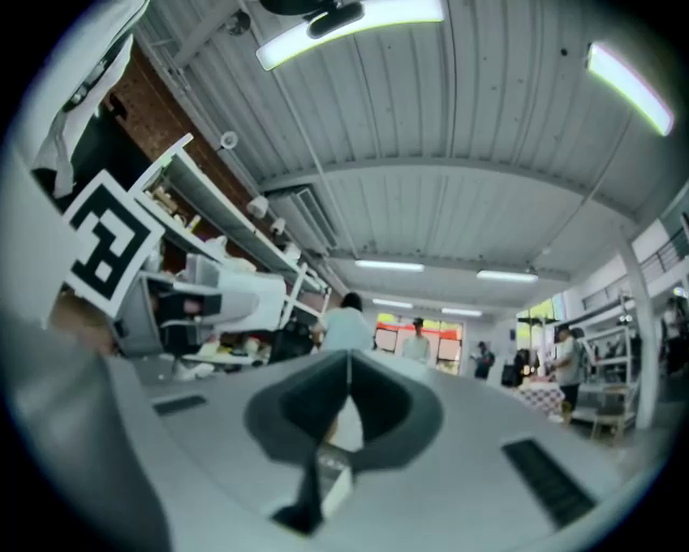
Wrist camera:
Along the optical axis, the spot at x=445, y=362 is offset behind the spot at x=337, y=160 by 337 centimetres.
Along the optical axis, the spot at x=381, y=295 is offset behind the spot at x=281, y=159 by 320 centimetres.
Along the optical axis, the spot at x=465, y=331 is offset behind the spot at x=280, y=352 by 345 centimetres.
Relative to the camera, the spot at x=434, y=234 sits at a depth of 239 centimetres.
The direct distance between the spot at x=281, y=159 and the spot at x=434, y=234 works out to 249 centimetres.
